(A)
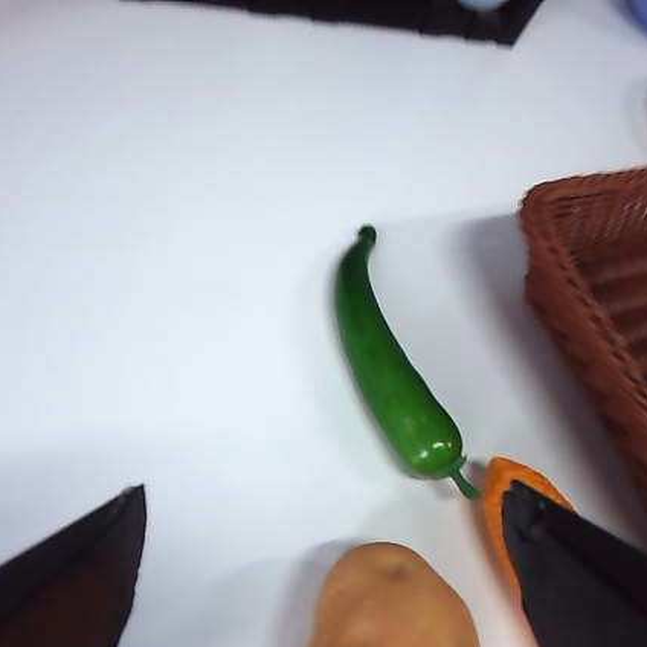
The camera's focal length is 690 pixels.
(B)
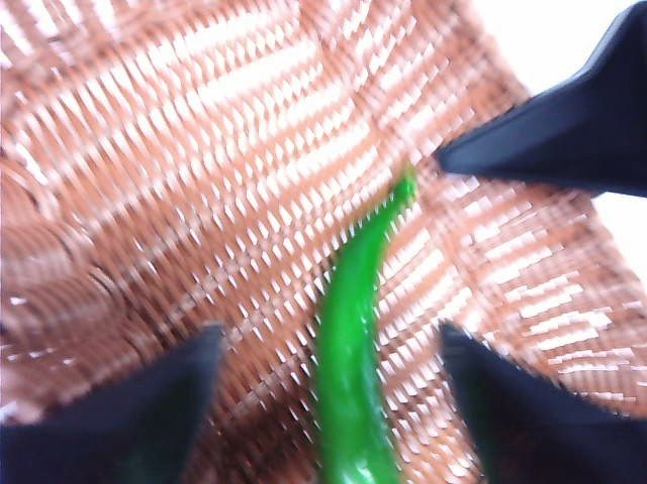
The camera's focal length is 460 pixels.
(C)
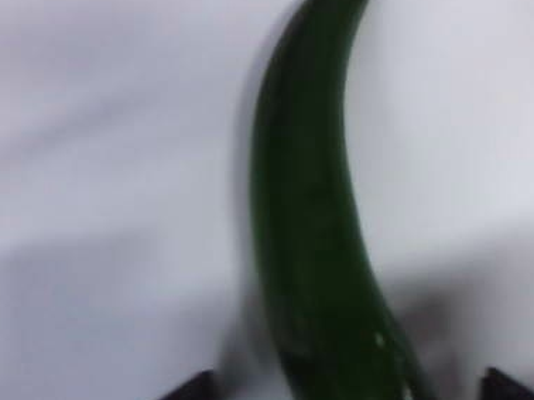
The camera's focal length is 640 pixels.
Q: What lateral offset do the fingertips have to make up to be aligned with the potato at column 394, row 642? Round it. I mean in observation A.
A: Roughly 1 inch to the right for the potato at column 394, row 642.
